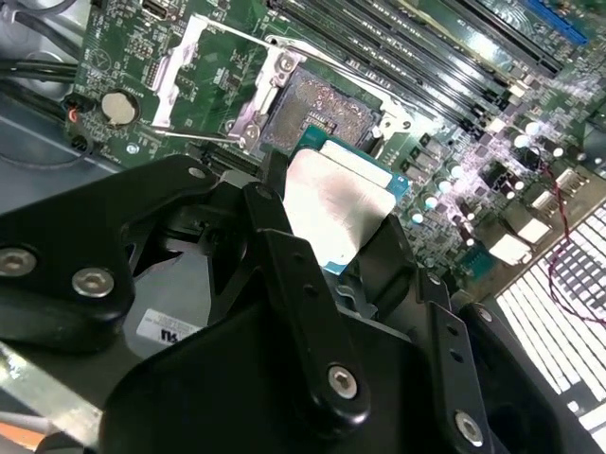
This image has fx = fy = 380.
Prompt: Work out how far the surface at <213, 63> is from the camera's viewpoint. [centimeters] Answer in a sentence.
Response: Looking through the camera, the surface at <213, 63> is about 22.0 cm away.

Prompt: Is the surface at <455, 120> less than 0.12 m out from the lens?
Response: no

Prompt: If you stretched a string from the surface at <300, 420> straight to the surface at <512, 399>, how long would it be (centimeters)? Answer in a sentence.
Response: The 3D distance between the surface at <300, 420> and the surface at <512, 399> comes to 6.2 cm.

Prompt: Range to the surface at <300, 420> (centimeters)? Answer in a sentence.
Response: The surface at <300, 420> lies at roughly 6.2 cm from the camera.

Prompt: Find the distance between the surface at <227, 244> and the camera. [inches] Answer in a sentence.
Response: The surface at <227, 244> is at a depth of 4.4 in.

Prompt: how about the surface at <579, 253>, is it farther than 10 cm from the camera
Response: yes

